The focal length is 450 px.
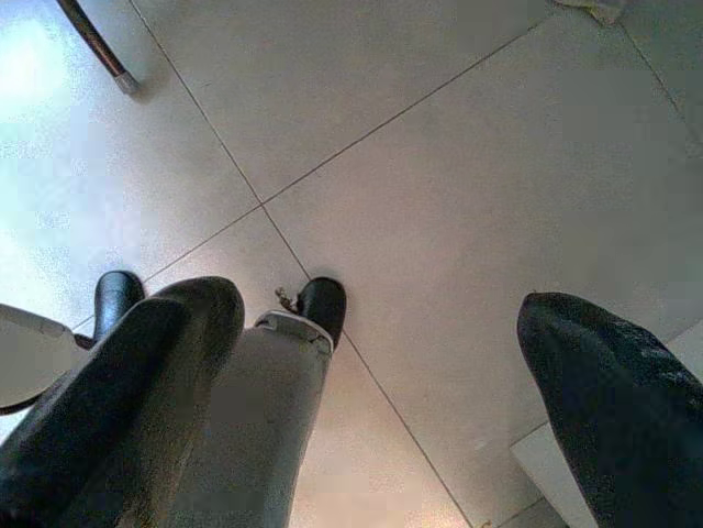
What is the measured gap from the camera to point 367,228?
61.0 centimetres

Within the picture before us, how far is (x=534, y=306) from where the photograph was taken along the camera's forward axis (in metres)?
0.092

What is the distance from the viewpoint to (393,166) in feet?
1.986

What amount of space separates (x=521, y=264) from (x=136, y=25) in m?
0.614

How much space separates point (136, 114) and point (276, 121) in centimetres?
19.1

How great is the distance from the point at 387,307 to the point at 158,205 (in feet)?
1.129

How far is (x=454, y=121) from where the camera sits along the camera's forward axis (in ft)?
1.973

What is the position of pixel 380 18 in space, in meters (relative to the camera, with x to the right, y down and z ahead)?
(0.039, -0.324, 0.599)

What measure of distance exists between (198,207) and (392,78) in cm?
31.7

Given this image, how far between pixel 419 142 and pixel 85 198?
18.30 inches

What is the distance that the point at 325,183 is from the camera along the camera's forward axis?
0.608 metres

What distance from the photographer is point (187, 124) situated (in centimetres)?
60.5

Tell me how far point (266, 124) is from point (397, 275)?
27.2cm

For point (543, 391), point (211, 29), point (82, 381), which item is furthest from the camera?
point (211, 29)

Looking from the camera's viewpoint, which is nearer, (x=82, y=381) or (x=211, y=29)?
(x=82, y=381)

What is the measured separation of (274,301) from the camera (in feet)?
2.027

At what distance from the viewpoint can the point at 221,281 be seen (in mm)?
98

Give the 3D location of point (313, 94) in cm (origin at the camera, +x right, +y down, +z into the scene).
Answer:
(-5.2, -22.3, 60.3)

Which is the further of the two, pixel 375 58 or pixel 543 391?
pixel 375 58

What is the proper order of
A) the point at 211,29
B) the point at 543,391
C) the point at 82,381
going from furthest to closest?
1. the point at 211,29
2. the point at 543,391
3. the point at 82,381

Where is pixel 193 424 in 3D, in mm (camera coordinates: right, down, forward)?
(-28, 30, 79)

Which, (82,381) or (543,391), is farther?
(543,391)

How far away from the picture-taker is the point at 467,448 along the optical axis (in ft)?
2.062
